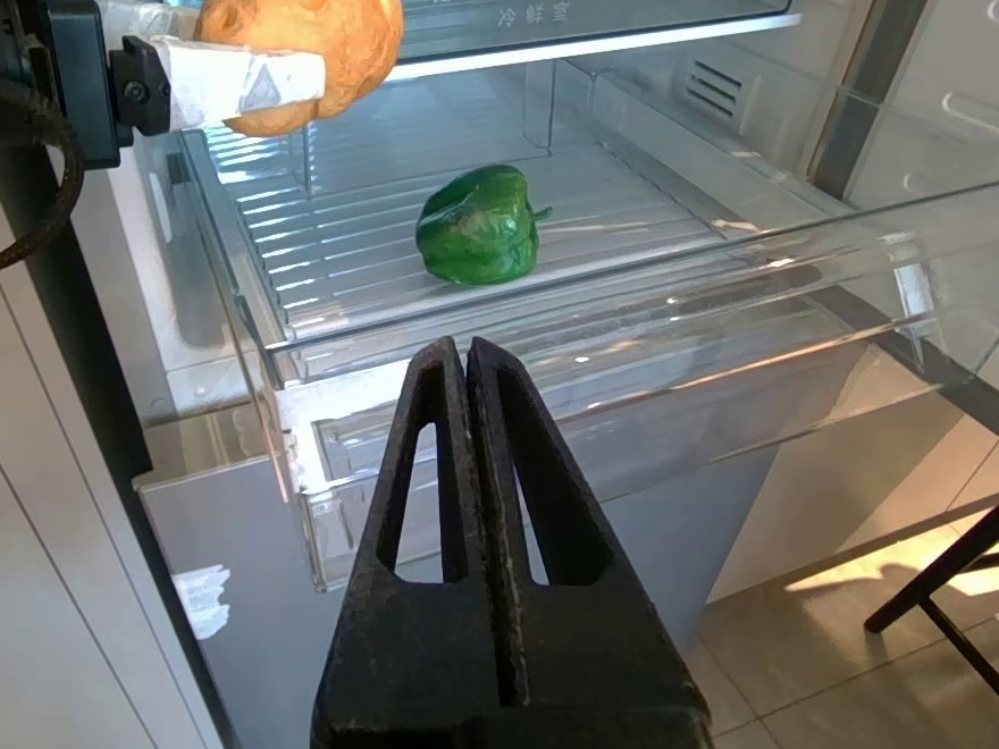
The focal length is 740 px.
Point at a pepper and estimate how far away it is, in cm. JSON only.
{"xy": [477, 238], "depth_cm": 50.7}
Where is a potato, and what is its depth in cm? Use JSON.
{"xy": [332, 15], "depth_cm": 27.7}
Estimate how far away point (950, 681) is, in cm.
118.2
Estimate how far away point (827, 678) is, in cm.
118.8
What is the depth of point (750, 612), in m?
1.272
